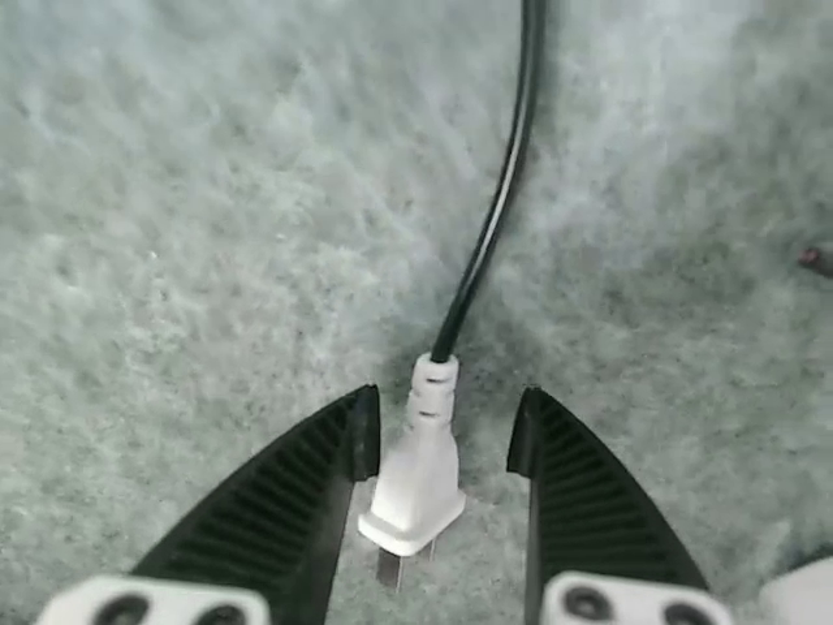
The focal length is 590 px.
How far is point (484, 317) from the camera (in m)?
0.12
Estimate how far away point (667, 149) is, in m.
0.10
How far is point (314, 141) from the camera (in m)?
0.10
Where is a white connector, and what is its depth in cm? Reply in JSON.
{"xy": [418, 498], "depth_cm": 12.0}
